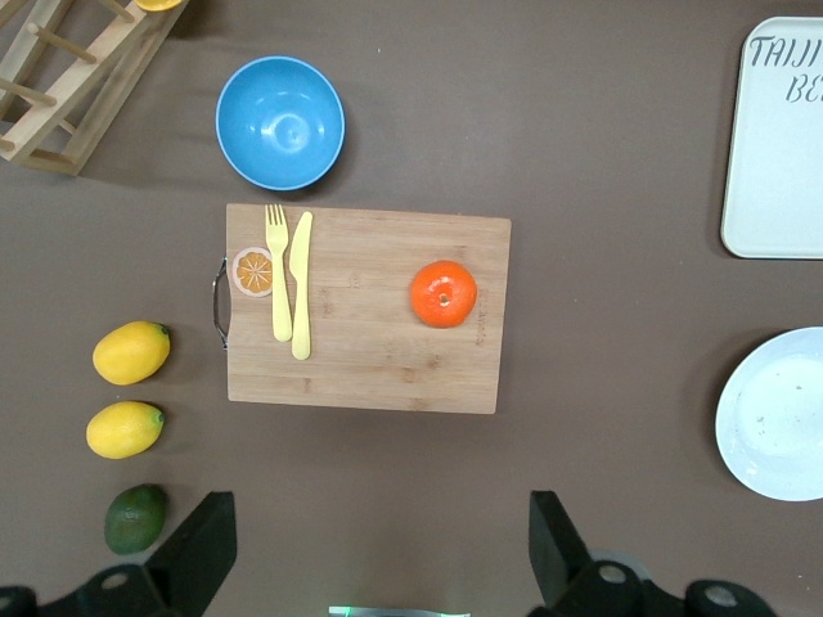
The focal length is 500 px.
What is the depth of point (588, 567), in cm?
10.8
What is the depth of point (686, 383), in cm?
62.5
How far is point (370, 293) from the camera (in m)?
0.59
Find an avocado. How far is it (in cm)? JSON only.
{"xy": [135, 517], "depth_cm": 58.5}
